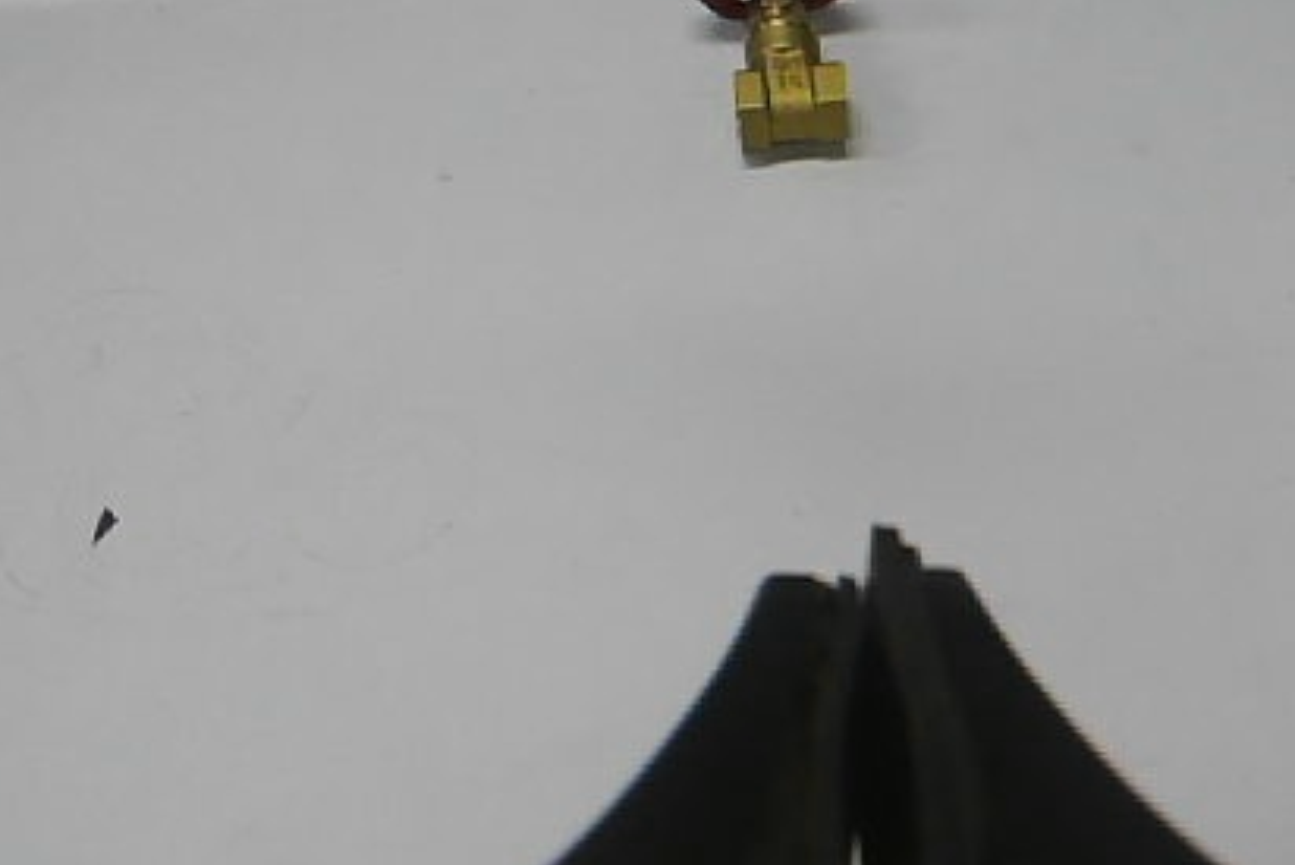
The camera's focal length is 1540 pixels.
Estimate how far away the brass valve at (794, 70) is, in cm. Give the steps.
True size ≈ 3.2 cm
Edge pixels: (736, 75), (843, 66)
Apparent size = √((843 - 736)² + (75 - 66)²) = 107 px
Distance from the camera = focal length · true size / apparent size = 1540 · 3.2 / 107 = 46.1 cm
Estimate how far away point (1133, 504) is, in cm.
39.3
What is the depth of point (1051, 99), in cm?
48.7
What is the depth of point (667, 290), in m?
0.439
